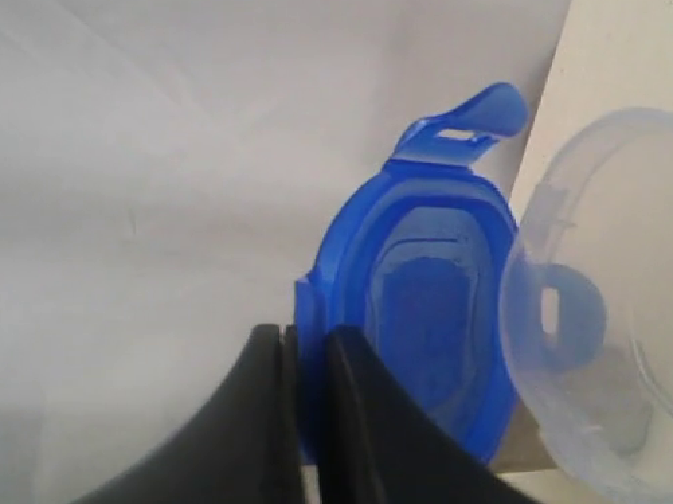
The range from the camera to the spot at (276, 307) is 459 millimetres.
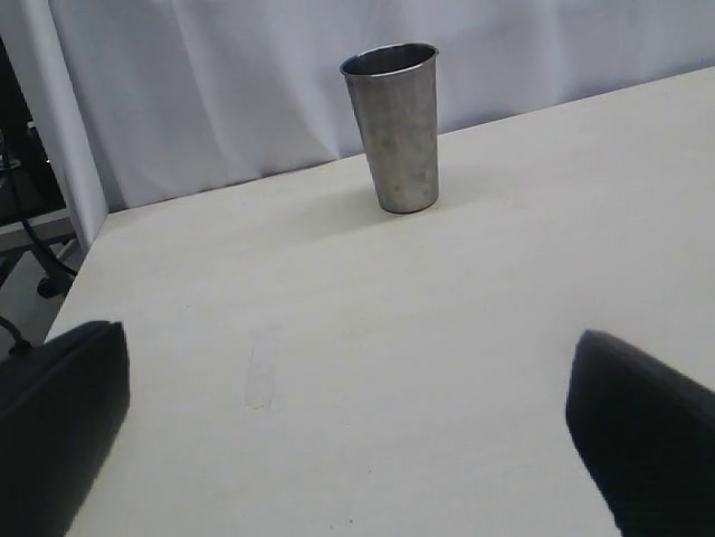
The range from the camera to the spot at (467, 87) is 685 millimetres.
